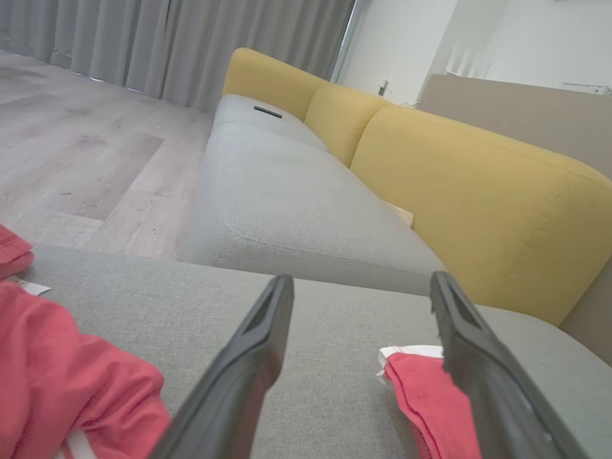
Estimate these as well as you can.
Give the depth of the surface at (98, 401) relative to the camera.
0.6 feet
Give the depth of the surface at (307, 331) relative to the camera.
1.1 feet
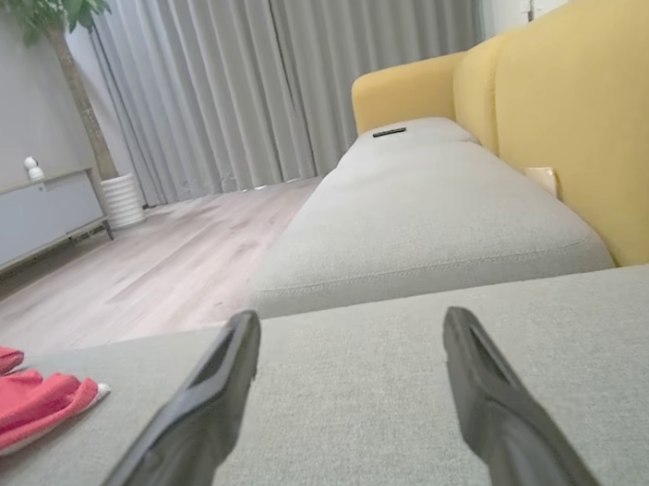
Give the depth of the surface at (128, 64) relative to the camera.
12.8 feet
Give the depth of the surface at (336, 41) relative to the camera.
11.9 feet
